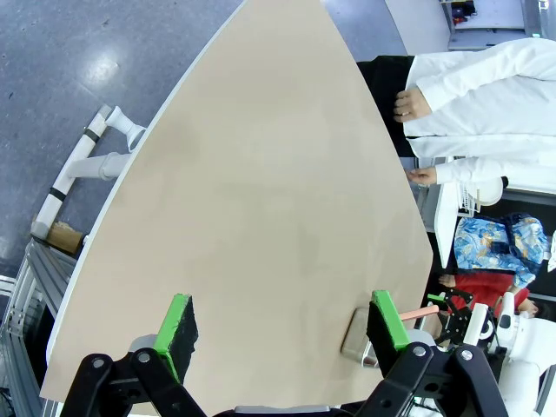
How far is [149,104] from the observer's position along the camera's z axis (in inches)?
41.44

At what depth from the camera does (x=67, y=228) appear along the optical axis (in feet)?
2.64

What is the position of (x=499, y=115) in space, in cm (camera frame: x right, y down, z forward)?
(59.5, -26.4, 67.0)

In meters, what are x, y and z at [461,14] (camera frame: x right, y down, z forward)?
(3.411, -3.679, 4.272)

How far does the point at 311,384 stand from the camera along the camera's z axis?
1.700 ft

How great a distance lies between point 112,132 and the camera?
95.8 cm

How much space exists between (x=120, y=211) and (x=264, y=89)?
0.21 m

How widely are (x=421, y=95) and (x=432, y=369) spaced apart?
741 mm

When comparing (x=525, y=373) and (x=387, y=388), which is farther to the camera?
(x=525, y=373)

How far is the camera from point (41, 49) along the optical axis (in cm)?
70.3

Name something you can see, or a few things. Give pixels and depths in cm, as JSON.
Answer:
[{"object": "steel pan", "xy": [358, 340], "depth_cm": 56.9}]

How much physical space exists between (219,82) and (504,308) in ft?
1.94

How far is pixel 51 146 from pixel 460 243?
214.5 cm

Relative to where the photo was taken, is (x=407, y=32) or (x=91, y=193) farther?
(x=407, y=32)

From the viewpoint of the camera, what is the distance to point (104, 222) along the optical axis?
0.23 metres

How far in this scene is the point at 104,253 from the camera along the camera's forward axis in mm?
227

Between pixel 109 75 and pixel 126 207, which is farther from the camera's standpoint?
pixel 109 75

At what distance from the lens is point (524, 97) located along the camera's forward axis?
601 mm
